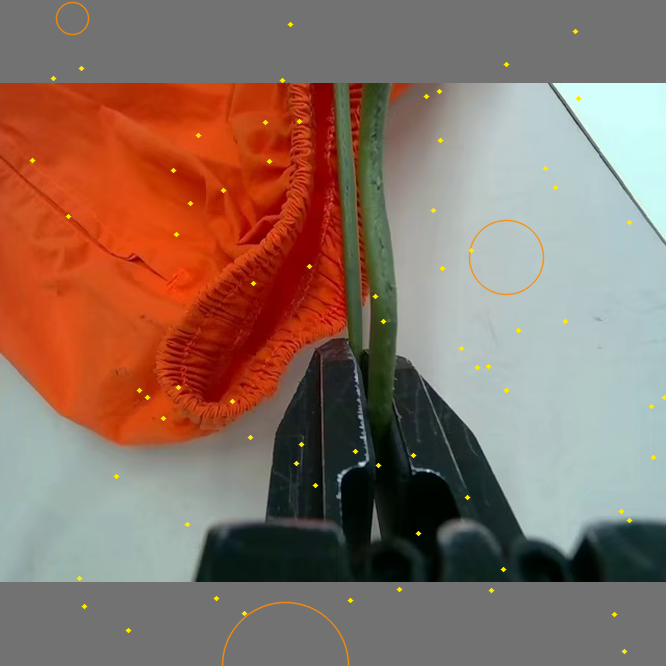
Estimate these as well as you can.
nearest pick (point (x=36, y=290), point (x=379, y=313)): Point (x=379, y=313)
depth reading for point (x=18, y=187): 16.5 cm
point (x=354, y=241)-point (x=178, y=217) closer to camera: Point (x=354, y=241)
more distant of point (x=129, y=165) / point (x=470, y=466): Point (x=129, y=165)
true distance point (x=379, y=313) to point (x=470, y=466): 2.7 cm
